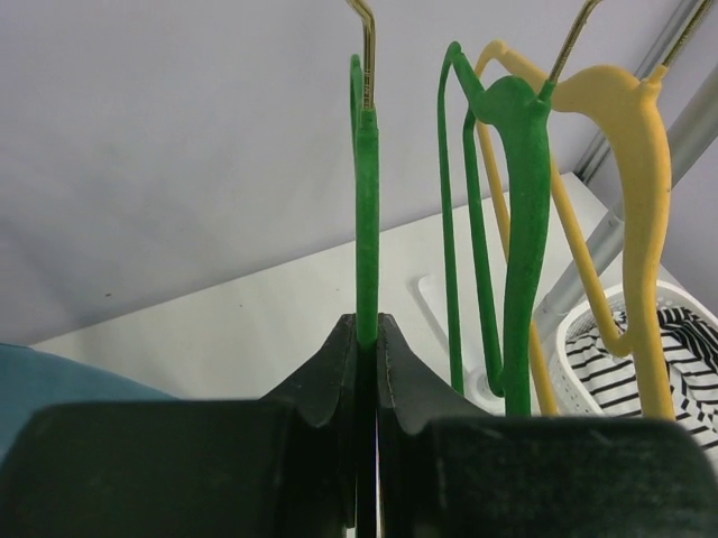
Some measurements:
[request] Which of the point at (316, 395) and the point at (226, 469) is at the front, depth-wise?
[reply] point at (226, 469)
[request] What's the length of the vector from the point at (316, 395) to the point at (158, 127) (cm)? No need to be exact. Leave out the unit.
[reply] 43
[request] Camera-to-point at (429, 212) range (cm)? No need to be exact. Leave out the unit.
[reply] 75
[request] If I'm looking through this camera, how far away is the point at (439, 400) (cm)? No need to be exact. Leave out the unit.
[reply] 8
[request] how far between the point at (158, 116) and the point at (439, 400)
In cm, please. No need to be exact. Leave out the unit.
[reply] 43
